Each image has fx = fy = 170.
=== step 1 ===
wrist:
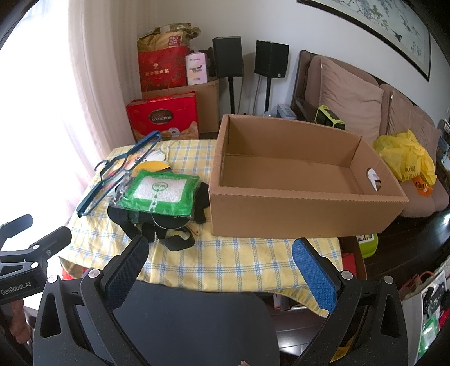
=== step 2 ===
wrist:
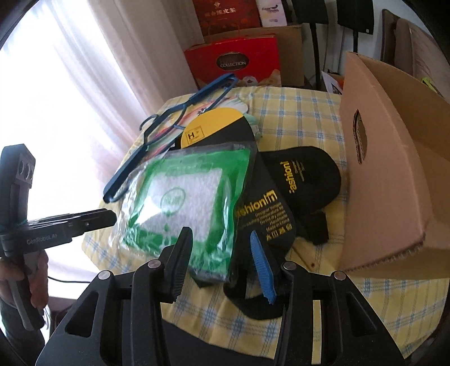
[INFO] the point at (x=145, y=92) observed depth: 34.5 cm.
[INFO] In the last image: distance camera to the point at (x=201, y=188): 16.4 cm.
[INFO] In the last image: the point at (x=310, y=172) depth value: 16.3 cm.
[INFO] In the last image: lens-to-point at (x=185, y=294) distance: 14.4 cm.
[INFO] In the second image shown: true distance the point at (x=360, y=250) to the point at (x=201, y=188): 14.7 cm.
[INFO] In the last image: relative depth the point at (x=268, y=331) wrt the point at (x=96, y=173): -33.1 cm.
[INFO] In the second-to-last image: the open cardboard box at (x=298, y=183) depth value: 37.0 cm.
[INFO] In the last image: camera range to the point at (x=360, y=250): 8.9 cm.
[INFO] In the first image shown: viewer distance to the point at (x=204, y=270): 24.6 cm.
